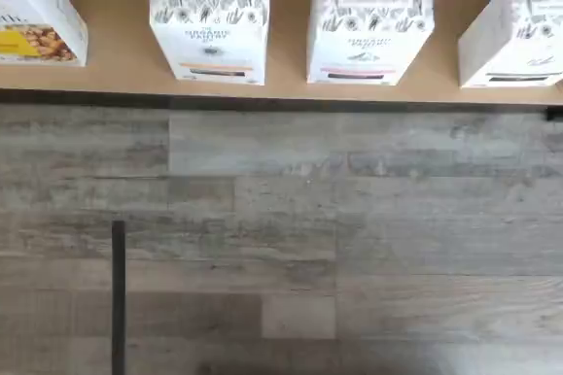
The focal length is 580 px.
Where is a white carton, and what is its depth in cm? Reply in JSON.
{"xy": [210, 38], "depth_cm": 64.7}
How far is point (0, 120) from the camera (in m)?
0.871
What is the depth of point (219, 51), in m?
0.681
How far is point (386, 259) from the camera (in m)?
0.848
